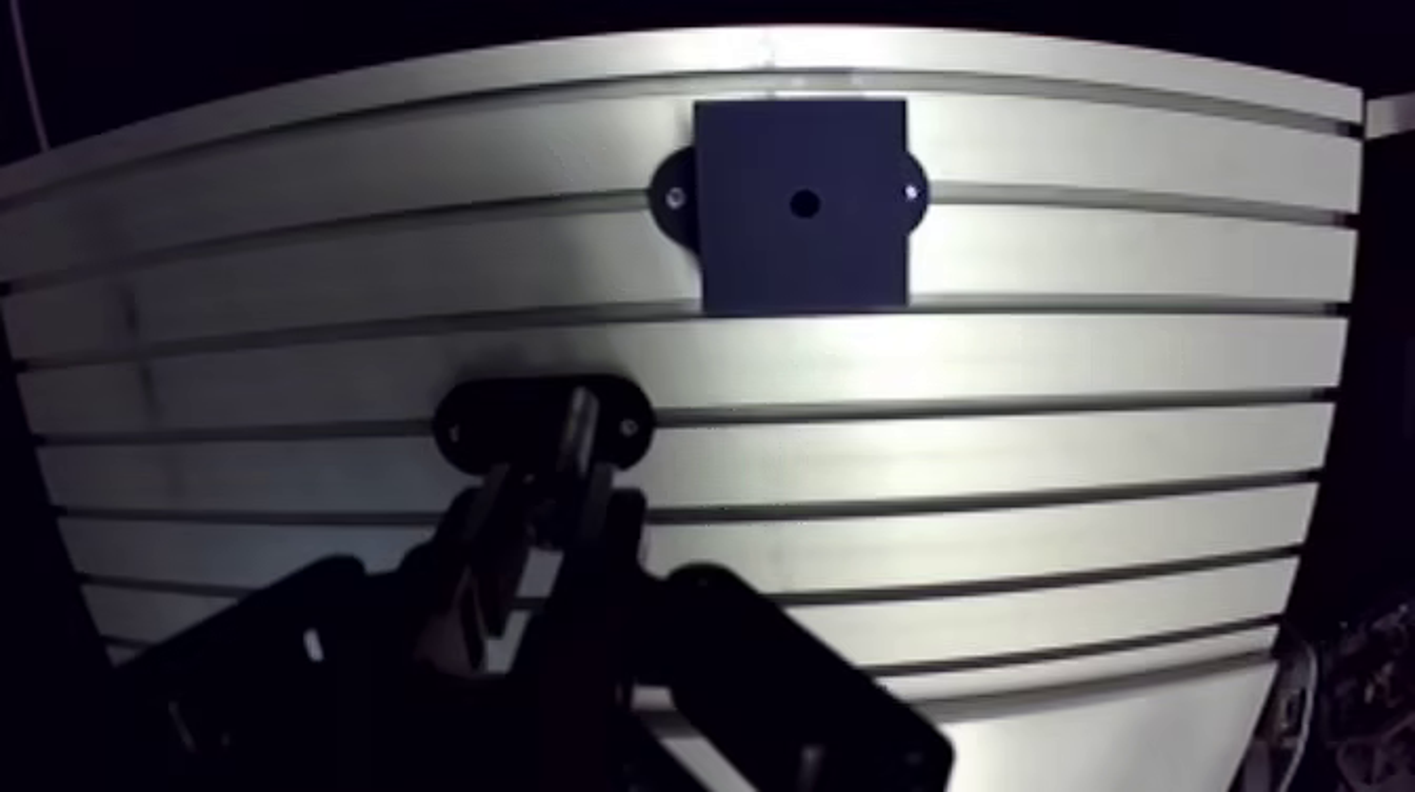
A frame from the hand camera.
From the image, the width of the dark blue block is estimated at 7 cm.
